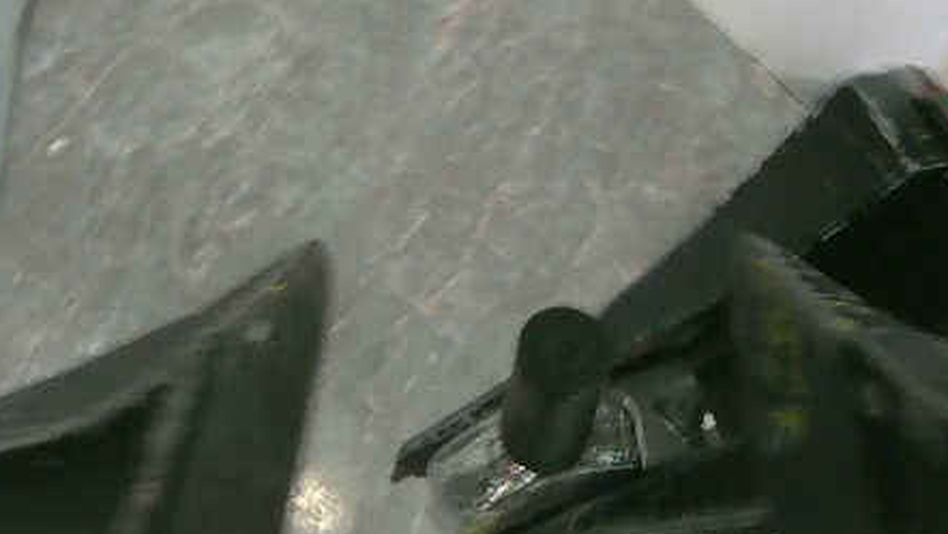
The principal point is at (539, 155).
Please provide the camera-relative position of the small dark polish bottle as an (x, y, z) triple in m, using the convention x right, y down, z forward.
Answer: [-0.003, 0.061, 0.152]
